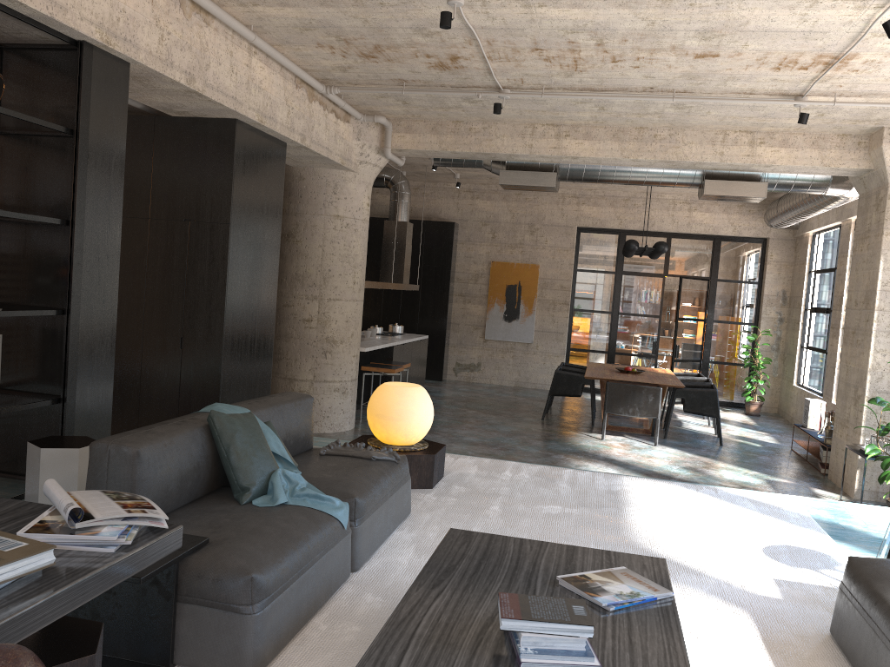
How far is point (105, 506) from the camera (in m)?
2.231
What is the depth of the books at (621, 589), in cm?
274.4
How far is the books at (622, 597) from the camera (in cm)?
274.5
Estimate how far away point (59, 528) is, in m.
2.201
